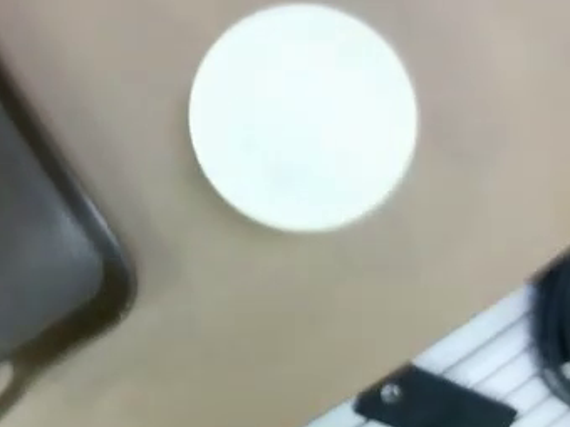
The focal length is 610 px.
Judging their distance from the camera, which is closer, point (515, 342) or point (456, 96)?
point (456, 96)

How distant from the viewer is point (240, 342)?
14.01 inches

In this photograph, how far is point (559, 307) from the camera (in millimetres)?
534

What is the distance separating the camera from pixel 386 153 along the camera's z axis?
0.347 metres

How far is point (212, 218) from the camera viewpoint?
0.345 meters

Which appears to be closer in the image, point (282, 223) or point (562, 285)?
point (282, 223)

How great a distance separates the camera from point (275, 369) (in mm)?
363

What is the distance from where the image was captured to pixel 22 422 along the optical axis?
1.078ft

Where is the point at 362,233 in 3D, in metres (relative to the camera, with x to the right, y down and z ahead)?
(0.048, 0.012, 0.368)

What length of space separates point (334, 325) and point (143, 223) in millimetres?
131

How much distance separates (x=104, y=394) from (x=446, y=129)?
26.6cm

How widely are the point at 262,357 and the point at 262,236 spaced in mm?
73

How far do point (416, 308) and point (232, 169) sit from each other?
0.149m

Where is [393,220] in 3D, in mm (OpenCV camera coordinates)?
(67, 3, 371)

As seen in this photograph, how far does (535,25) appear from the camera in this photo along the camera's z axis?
15.22 inches

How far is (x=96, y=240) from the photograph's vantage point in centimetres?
32.4

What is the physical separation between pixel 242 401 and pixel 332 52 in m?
0.214

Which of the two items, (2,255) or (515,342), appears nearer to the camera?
(2,255)

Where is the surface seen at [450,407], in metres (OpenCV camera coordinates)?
(0.157, 0.175, 0.532)

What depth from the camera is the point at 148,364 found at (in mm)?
344

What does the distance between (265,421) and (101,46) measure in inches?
9.67
